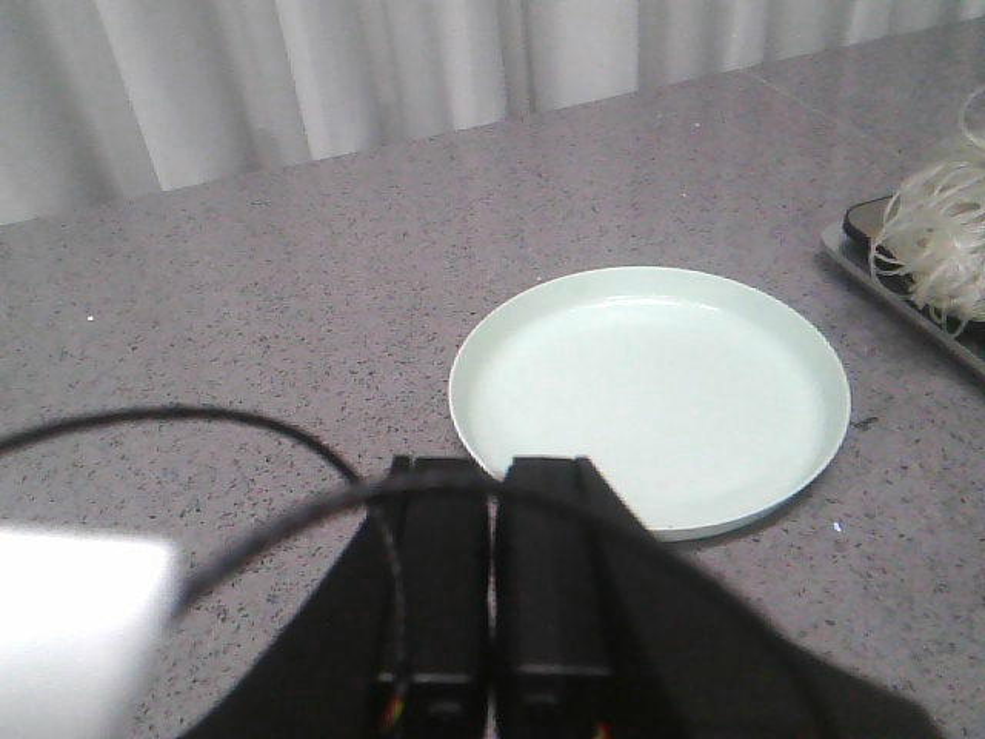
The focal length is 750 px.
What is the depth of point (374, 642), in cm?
7.1
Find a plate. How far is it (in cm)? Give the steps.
Position in the image: (699, 391)
Endpoints: (476, 328), (830, 458)
Span in the image = sqrt((830 - 476)**2 + (458 - 328)**2) = 377 px
True span ~ 17.9 cm
Depth = focal length * true span / span in the image = 750 * 17.9 / 377 = 35.6 cm
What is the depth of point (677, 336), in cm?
40.1
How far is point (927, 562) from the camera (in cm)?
28.5
